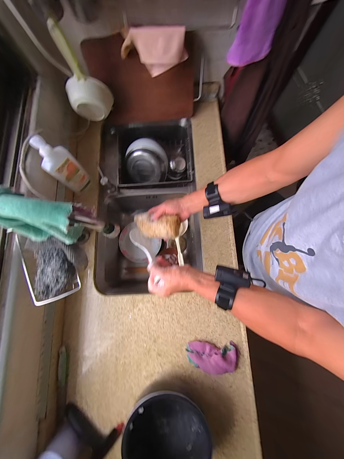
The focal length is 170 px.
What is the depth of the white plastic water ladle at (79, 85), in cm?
53.3
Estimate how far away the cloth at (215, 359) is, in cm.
52.0
